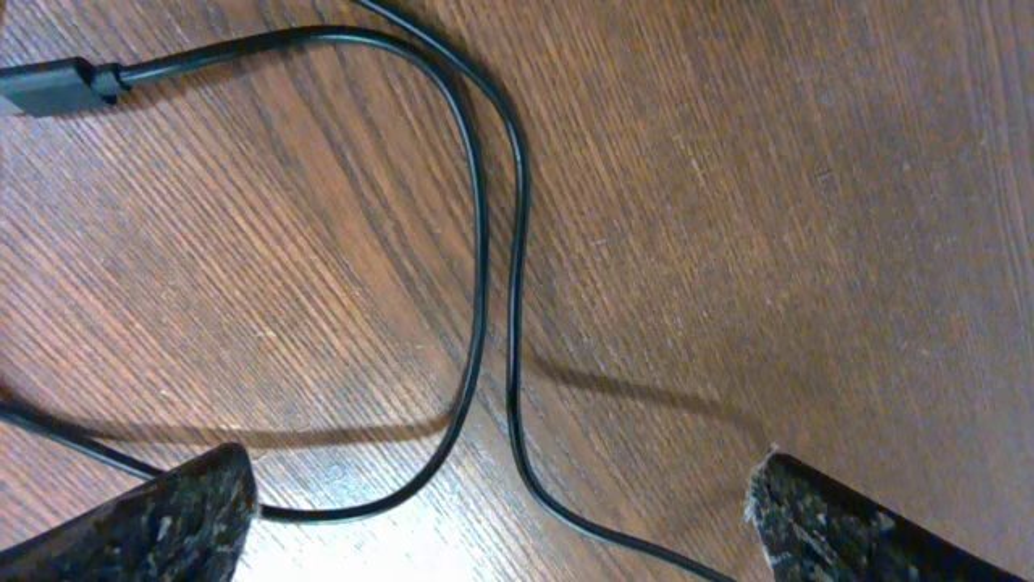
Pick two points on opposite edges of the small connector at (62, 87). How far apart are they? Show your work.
Real size ≈ 1.0 cm
Opposite edges: (58, 60), (66, 113)
Apparent size = √((66 − 58)² + (113 − 60)²) = 54 px
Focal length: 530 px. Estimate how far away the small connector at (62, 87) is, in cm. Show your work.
Depth = focal length × real size / apparent size = 530 × 1.0 / 54 = 9.8 cm
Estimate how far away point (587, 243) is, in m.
0.14
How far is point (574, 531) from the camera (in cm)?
16.5
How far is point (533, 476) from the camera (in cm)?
15.6
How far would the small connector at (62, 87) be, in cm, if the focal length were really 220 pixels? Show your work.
Depth = focal length × real size / apparent size = 220 × 1.0 / 54 = 4.1 cm
